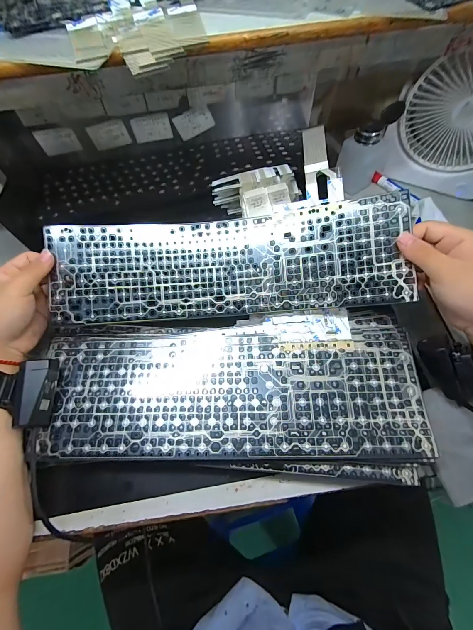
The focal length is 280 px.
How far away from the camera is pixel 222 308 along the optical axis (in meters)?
0.349

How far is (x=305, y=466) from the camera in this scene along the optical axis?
287mm

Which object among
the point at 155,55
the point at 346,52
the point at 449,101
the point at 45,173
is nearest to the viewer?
the point at 155,55

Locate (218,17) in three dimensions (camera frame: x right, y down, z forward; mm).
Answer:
(-16, -270, 251)

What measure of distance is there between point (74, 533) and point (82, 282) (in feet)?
0.907

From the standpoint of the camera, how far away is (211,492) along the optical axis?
30.2 cm

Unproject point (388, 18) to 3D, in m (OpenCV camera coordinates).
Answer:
(0.133, -0.260, 0.242)

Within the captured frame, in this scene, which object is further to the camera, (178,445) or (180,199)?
(180,199)

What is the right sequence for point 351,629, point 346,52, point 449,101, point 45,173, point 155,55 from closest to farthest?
1. point 155,55
2. point 346,52
3. point 351,629
4. point 449,101
5. point 45,173

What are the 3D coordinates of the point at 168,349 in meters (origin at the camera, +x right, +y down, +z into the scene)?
(-0.083, 0.042, 0.337)

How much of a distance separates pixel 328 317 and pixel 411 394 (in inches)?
4.72

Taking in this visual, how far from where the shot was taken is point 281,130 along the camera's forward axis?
0.483 metres

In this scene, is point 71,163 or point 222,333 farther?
point 71,163

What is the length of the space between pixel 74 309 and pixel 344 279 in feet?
1.067

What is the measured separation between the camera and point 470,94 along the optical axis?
37.0cm

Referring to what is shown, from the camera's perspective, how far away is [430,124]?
16.69 inches

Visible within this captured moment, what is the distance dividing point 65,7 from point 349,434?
0.504m

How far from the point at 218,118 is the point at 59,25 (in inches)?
10.25

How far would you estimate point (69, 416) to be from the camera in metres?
0.311

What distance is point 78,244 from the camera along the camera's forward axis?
33.8 centimetres

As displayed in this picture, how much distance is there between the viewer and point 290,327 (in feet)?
1.094

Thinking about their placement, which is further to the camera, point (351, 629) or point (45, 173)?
point (45, 173)

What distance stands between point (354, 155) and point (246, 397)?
421mm
